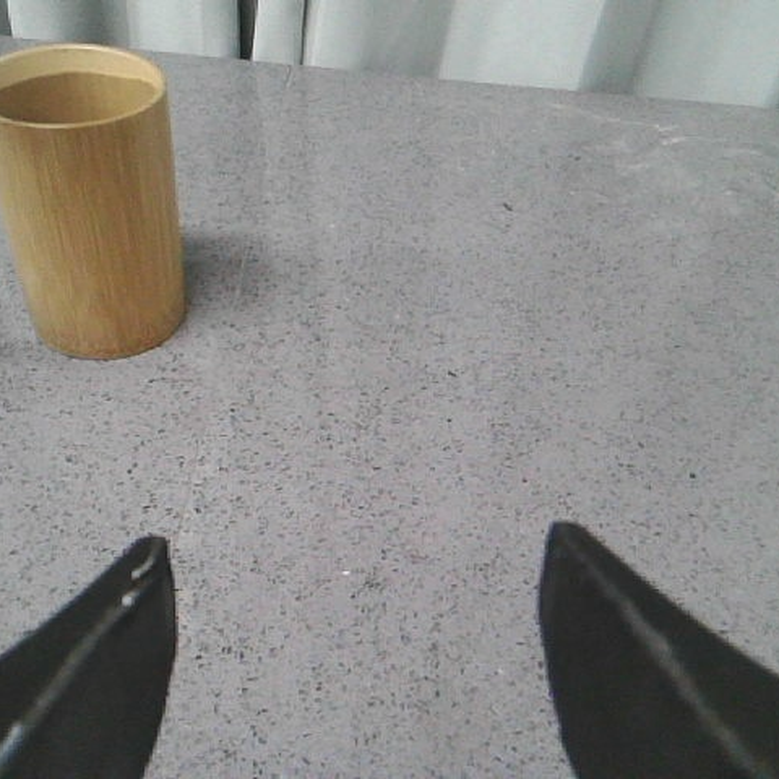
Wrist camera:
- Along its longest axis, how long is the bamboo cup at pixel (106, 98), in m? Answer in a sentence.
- At full length, the bamboo cup at pixel (106, 98) measures close to 0.146 metres.
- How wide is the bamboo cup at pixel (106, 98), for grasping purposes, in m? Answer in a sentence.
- The bamboo cup at pixel (106, 98) is roughly 0.076 metres across.
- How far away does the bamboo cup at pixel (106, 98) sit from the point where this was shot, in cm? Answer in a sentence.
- In this image, the depth of the bamboo cup at pixel (106, 98) is roughly 37.8 centimetres.
